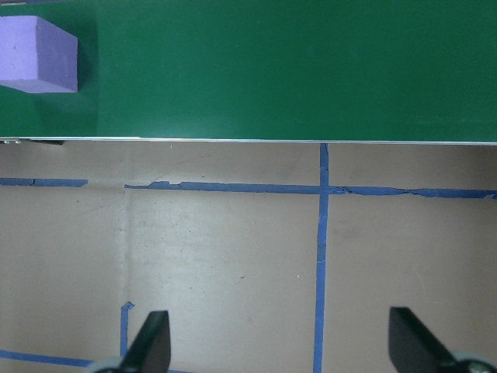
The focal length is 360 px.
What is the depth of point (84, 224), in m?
0.473
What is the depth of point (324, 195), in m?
0.426
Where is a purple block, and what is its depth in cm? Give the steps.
Position in the image: (39, 54)
Opposite edges: (38, 18), (38, 92)
Apparent size = 92 − 18 = 74 px
Real size ≈ 7.3 cm
Depth = focal length × real size ÷ apparent size = 360 × 7.3 ÷ 74 = 35.5 cm
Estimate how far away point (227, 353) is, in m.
0.450
